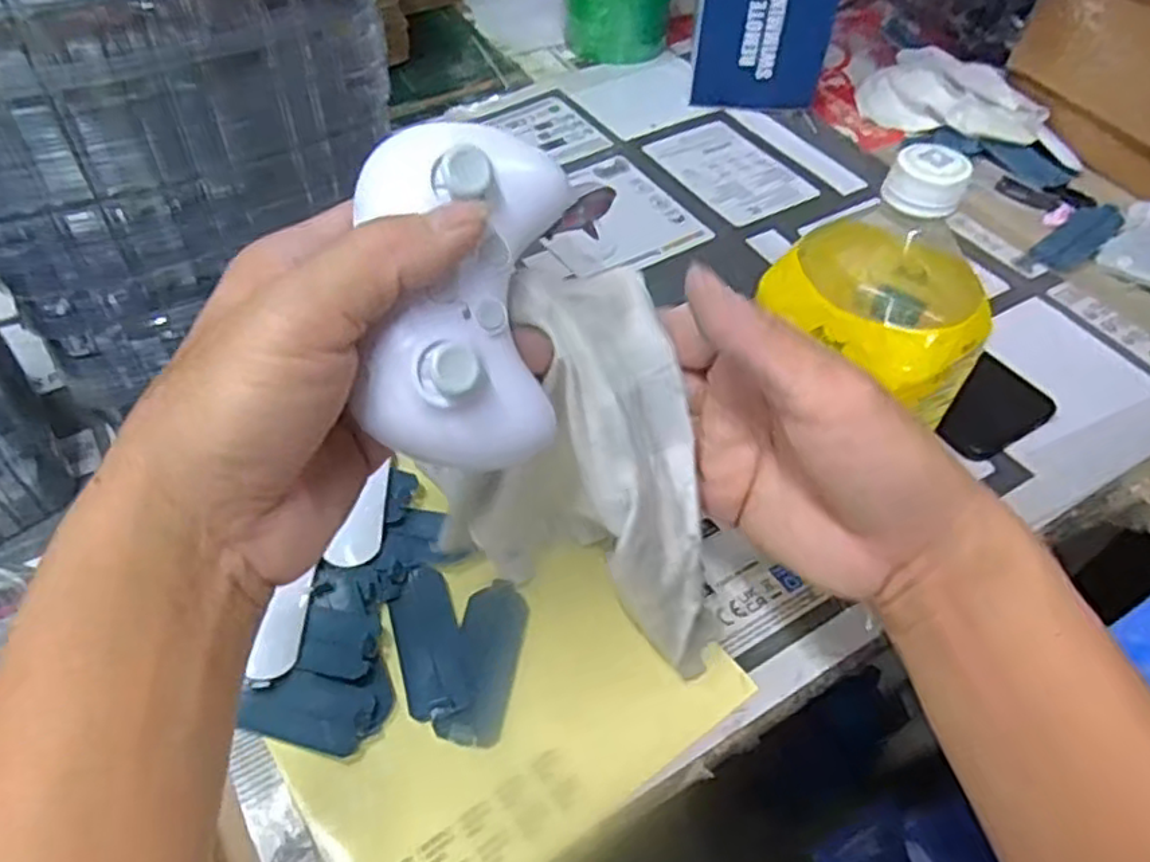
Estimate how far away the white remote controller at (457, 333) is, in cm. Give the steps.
Endpoints: (470, 122), (446, 467)
Physical size: about 11.1 cm
Apparent size = sqrt((470 - 446)^2 + (467 - 122)^2) = 346 px
Focal length: about 790 px
Depth = focal length * physical size / apparent size = 790 * 11.1 / 346 = 25.3 cm
